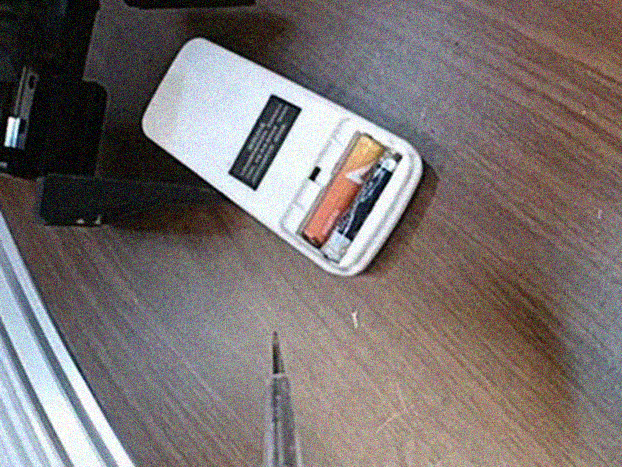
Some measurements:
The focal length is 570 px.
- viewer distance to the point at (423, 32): 8.5 in
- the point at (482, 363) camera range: 7.4 in
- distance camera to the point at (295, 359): 8.7 in
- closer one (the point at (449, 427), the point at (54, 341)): The point at (449, 427)
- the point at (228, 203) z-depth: 9.8 in
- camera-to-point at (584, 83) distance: 7.2 in
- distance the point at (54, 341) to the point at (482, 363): 8.9 in
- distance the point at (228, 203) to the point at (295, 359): 3.0 in
